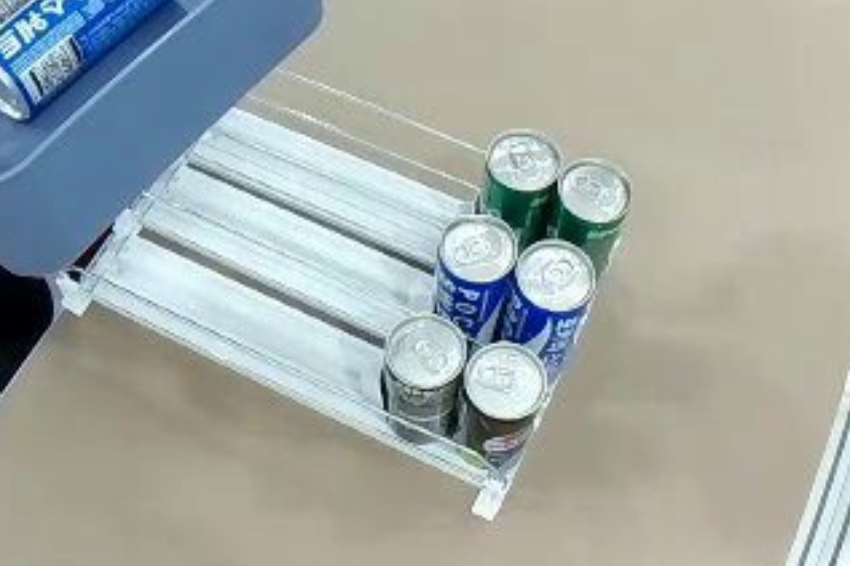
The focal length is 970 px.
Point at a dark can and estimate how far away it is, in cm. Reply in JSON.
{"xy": [502, 379], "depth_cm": 59.3}
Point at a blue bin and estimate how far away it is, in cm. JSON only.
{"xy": [30, 191], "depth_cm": 44.8}
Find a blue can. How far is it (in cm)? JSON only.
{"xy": [44, 46], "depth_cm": 50.7}
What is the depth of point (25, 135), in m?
0.535
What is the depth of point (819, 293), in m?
0.748
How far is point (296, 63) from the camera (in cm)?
86.6
